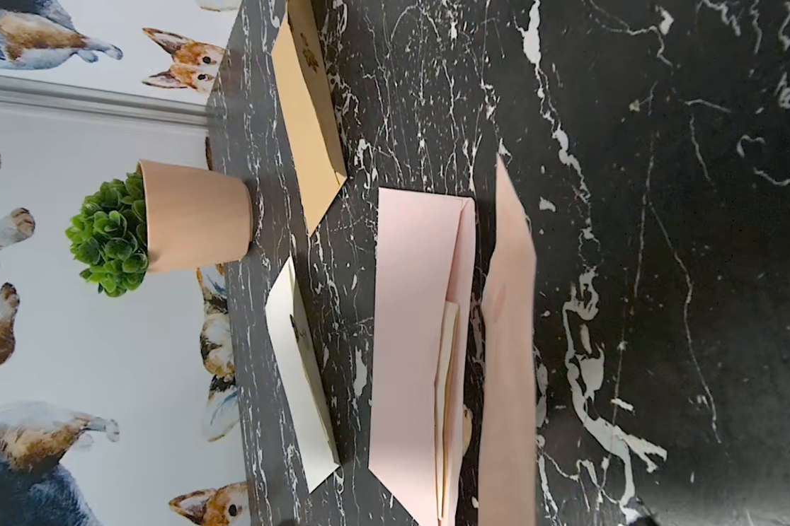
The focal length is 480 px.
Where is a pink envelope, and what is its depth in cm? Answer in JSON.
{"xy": [427, 235], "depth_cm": 31.5}
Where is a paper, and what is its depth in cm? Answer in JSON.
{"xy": [300, 367], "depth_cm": 51.0}
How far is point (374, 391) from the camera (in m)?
0.388
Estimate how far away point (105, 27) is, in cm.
66.7
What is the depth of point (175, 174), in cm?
58.1
